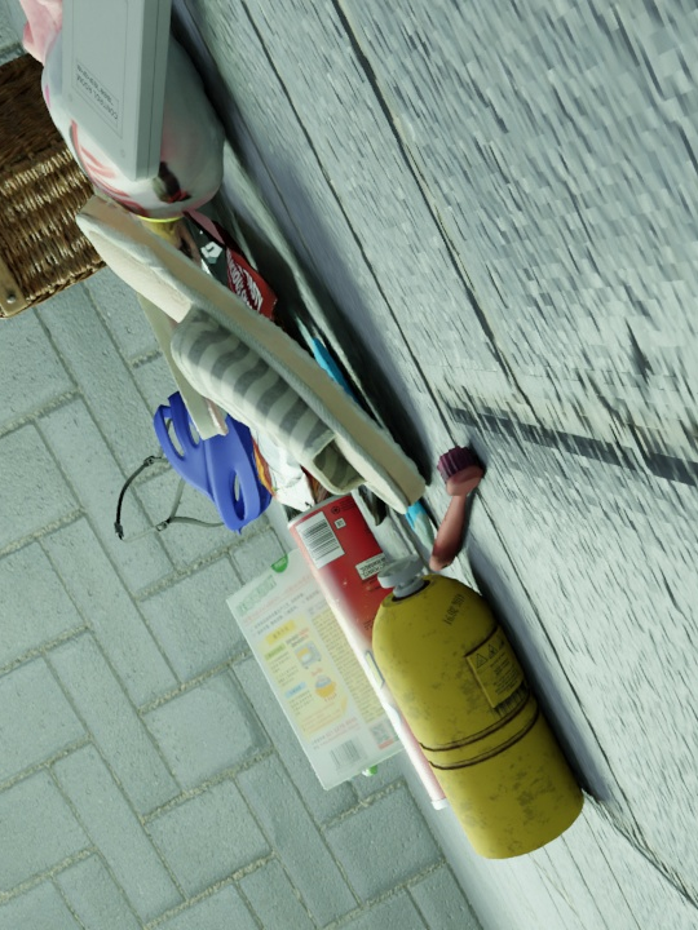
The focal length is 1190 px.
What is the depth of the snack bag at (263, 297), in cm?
83.0
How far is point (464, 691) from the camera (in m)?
0.61
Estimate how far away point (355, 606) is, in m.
0.78
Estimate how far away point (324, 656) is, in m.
0.87
